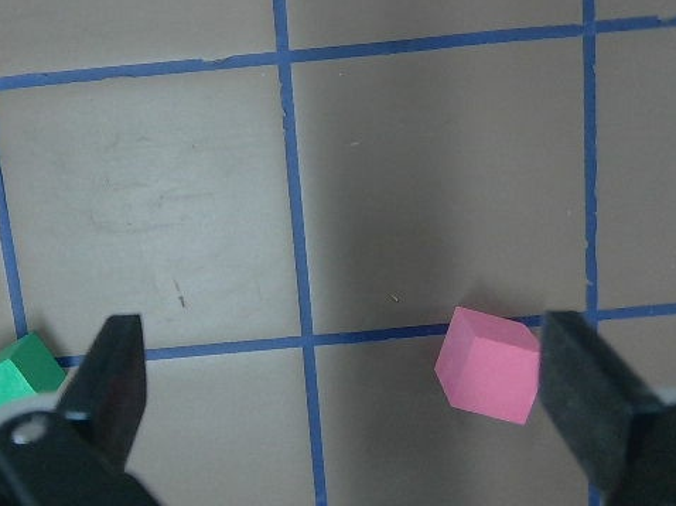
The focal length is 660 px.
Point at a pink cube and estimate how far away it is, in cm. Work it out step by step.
Position in the image: (488, 361)
Edge pixels: (477, 411), (501, 318)
Apparent span = √((501 - 477)² + (411 - 318)²) = 96 px
Physical span ≈ 7.5 cm
Depth = focal length × physical span / apparent span = 660 × 7.5 / 96 = 51.6 cm
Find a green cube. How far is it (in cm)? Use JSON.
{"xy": [23, 371], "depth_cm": 51.5}
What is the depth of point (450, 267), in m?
0.548
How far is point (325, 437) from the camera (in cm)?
57.5
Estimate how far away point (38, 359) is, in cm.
54.1
